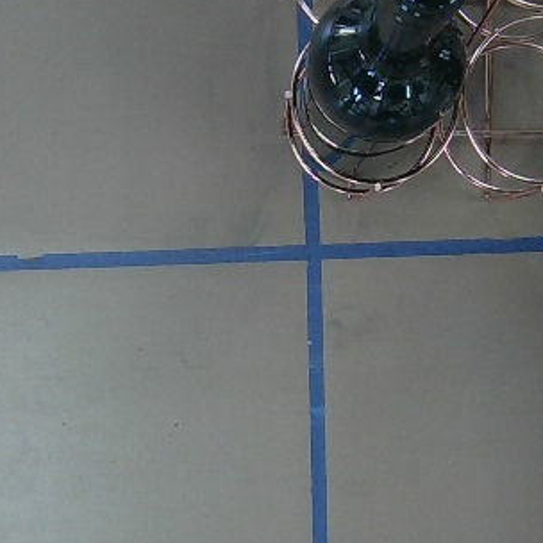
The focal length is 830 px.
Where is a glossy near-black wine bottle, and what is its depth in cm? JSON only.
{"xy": [386, 49], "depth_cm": 33.0}
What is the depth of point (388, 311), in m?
0.536
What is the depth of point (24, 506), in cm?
54.1
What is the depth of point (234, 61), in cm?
52.4
